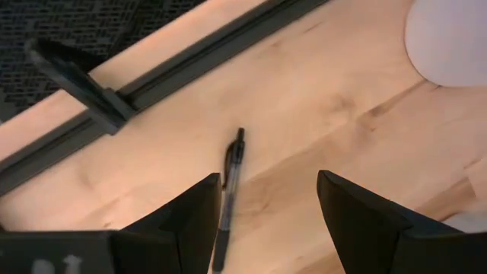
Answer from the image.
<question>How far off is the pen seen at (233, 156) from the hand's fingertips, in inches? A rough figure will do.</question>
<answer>roughly 4 in</answer>
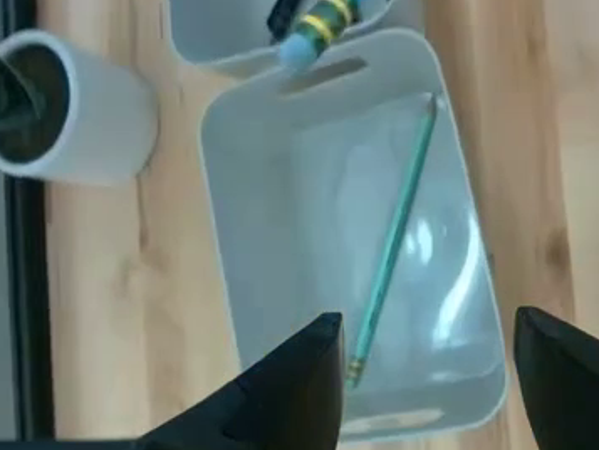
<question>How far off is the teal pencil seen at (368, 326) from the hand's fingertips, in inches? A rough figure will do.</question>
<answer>roughly 9 in</answer>
